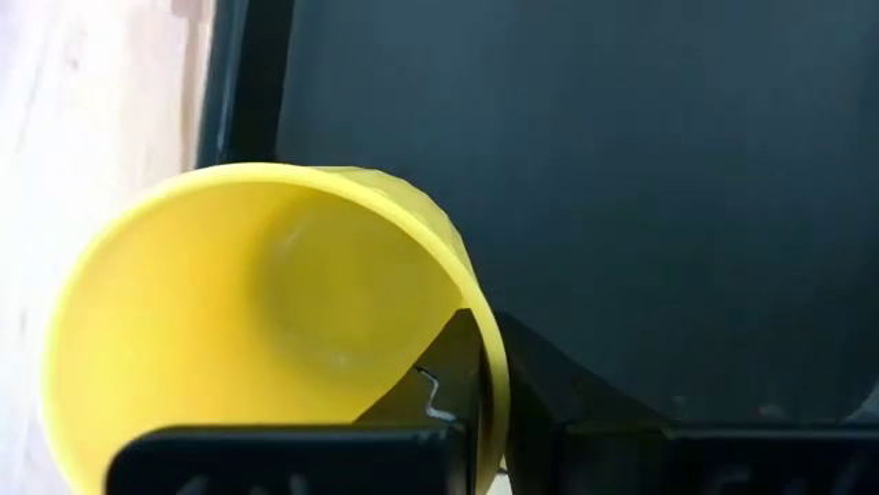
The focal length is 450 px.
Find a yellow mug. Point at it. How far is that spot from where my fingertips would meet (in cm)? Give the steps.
Where the fingertips would meet: at (484, 330), depth ≈ 11.0 cm
Yellow mug: at (269, 288), depth ≈ 13.9 cm
Forward = object depth - fingertip depth = 13.9 - 11.0 = 2.9 cm
Right of the fingertips ≈ -6.4 cm
Down from the fingertips ≈ -0.8 cm
Straight-line distance = √(forward² + right² + down²) = √(2.9² + (-6.4)² + (-0.8)²) = 7.1 cm
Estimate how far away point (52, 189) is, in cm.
18.8
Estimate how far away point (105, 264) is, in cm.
8.8
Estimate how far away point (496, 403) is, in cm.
8.1
